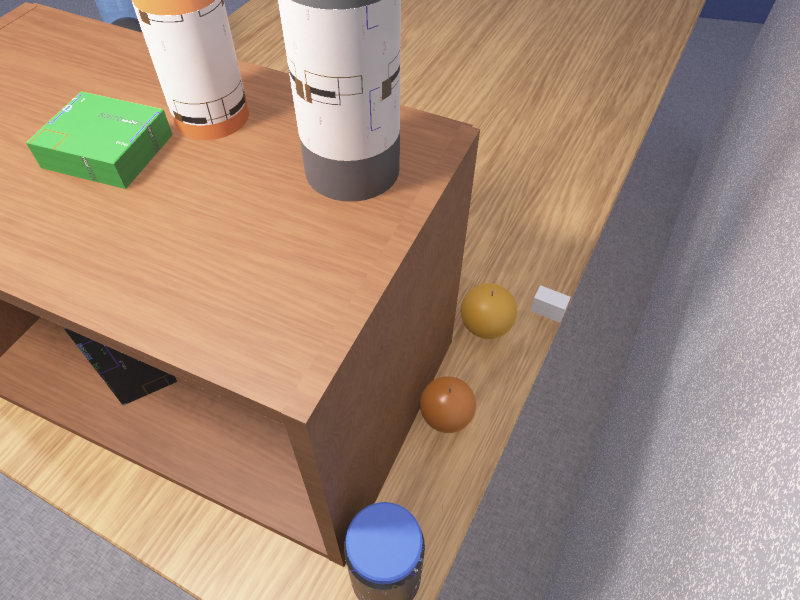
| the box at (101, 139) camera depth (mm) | 470 |
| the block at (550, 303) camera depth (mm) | 789 |
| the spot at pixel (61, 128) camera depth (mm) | 478 |
